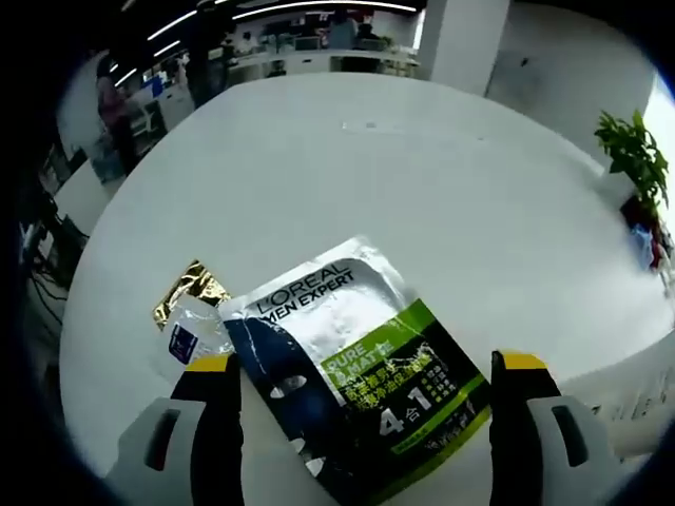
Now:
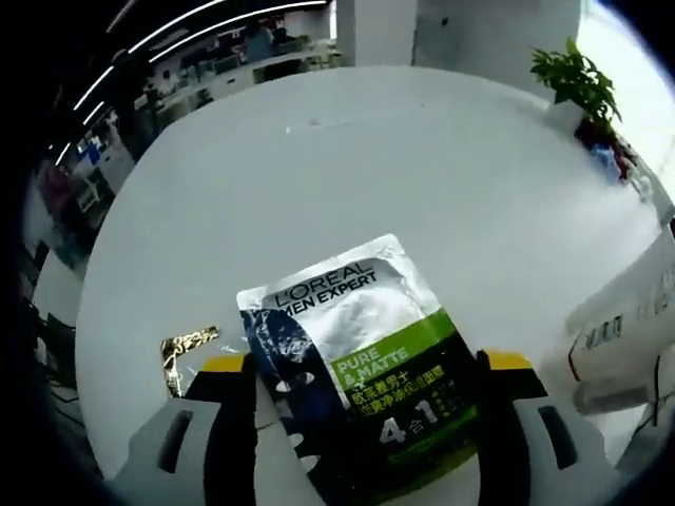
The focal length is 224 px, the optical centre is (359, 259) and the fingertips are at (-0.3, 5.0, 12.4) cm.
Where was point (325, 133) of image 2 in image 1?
[377, 138]
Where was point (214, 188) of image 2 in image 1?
[258, 160]
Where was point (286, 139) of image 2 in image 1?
[339, 133]
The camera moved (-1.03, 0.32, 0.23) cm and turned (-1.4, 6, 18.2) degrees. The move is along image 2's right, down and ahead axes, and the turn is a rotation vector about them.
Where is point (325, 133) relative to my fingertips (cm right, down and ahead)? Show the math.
Match in image 1: (377, 138)
Lens distortion: too large to triangulate
Depth by eye: about 25.6 cm
Right of the camera: about -4.4 cm
Down from the camera: about -16.5 cm
Offset = (right, down, depth) - fingertips = (-4.4, -16.5, 25.6) - (-0.3, 5.0, 12.4) = (-4.1, -21.5, 13.2) cm
Would closing now pinch that exact spot? no
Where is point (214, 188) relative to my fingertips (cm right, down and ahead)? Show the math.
Match in image 1: (258, 160)
Lens distortion: too large to triangulate
Depth by eye: about 20.5 cm
Right of the camera: about -16.4 cm
Down from the camera: about -8.1 cm
Offset = (right, down, depth) - fingertips = (-16.4, -8.1, 20.5) - (-0.3, 5.0, 12.4) = (-16.1, -13.1, 8.1) cm
Would closing now pinch that exact spot? no
